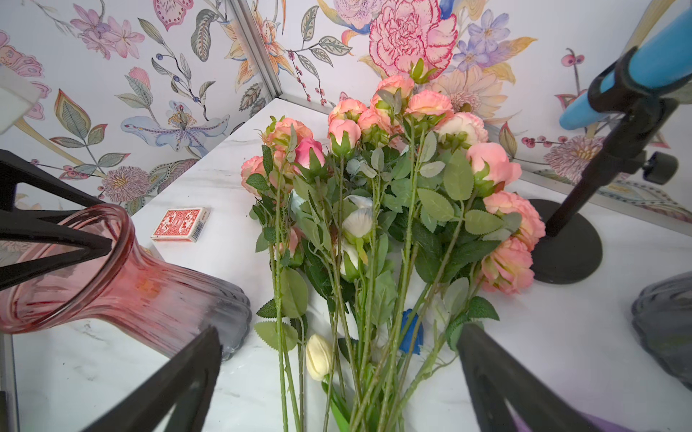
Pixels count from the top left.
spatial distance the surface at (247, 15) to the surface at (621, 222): 80.2 centimetres
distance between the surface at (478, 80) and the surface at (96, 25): 67.9 centimetres
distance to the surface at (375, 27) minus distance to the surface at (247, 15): -18.2 centimetres
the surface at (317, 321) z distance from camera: 32.5 centimetres
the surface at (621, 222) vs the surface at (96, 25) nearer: The surface at (621, 222)
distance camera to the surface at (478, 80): 36.4 centimetres
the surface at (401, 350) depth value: 27.8 centimetres
